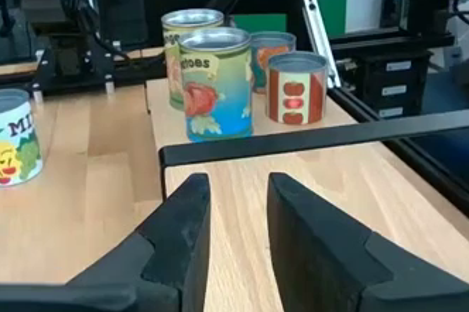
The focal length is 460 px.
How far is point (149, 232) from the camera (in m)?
0.074
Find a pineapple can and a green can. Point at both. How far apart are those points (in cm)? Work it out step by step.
Pineapple can: at (2, 124), depth ≈ 45.4 cm
Green can: at (215, 51), depth ≈ 40.0 cm
Gap in the image plane ≈ 22.0 cm
Depth gap = 45.4 - 40.0 = 5.4 cm
Distance = √(gap in the image plane² + depth gap²) = √(22.0² + 5.4²) = 22.7 cm
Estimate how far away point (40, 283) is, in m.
0.354
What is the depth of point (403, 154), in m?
0.490
